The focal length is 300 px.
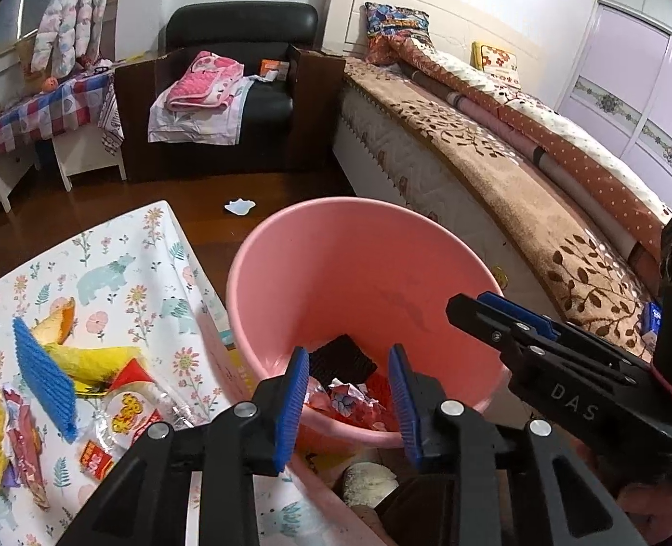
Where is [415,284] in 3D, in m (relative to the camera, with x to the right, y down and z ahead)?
(0.089, 0.013, 0.327)

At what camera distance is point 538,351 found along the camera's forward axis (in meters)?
0.089

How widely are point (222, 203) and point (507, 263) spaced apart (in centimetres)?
98.4

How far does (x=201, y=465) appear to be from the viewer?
0.063 m

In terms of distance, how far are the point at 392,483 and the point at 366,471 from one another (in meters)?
0.060

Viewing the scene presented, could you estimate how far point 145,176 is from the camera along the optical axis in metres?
1.060

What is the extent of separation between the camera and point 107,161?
3.250ft

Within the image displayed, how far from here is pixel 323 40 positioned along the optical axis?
1.268 m

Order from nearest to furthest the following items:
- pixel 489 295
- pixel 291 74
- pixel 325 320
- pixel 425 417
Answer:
pixel 425 417
pixel 489 295
pixel 325 320
pixel 291 74

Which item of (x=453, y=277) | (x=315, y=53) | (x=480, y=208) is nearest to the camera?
(x=453, y=277)

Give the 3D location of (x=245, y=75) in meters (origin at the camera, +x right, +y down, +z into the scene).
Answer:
(-0.436, -0.925, 1.128)

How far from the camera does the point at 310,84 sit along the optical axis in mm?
970

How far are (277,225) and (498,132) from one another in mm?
762

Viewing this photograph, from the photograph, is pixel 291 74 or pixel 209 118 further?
pixel 291 74

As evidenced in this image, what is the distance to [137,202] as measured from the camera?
3.296ft

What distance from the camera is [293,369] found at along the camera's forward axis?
0.103m

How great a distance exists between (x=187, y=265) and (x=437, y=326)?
0.275 metres

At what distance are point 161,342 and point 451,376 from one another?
0.854ft

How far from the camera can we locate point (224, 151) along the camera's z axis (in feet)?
3.538

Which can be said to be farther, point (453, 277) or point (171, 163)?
point (171, 163)

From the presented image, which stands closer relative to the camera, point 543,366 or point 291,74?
point 543,366

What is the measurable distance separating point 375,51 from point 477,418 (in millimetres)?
1596

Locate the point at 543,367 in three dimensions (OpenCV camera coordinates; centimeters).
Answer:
(7.2, 3.3, 8.1)
